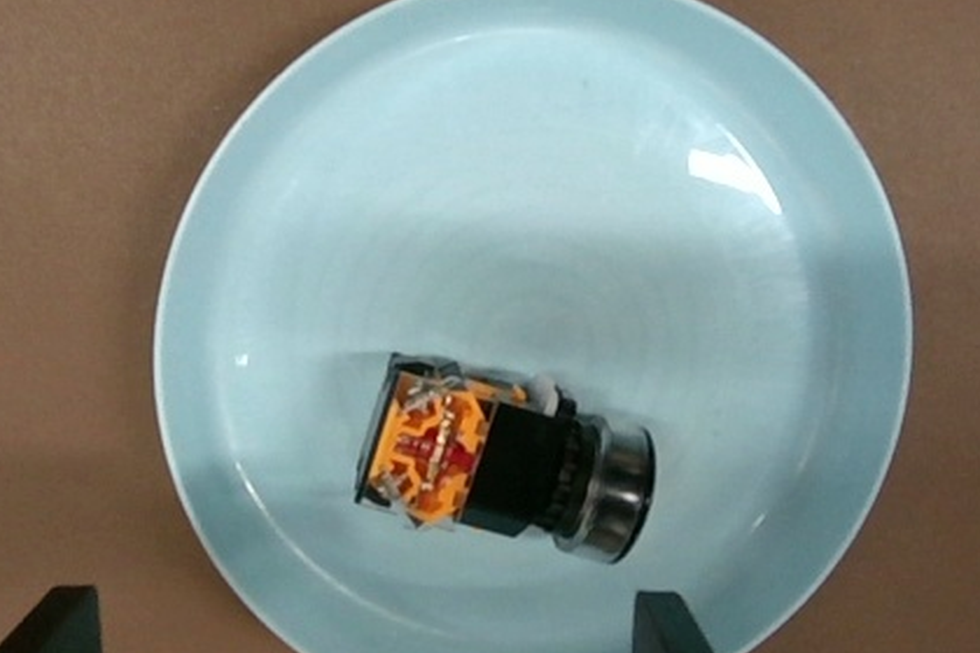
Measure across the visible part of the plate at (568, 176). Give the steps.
Physical span ≈ 18.5 cm
Edge pixels: (183, 503), (879, 185)
Apparent span = √((879 - 183)² + (503 - 185)²) = 765 px
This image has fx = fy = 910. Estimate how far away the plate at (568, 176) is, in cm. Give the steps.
Depth = focal length × physical span / apparent span = 910 × 18.5 / 765 = 22.0 cm
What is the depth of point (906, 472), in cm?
25.3
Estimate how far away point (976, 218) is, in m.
0.245
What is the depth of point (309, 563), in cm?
23.3
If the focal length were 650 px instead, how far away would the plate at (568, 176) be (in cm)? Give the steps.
Depth = focal length × physical span / apparent span = 650 × 18.5 / 765 = 15.7 cm
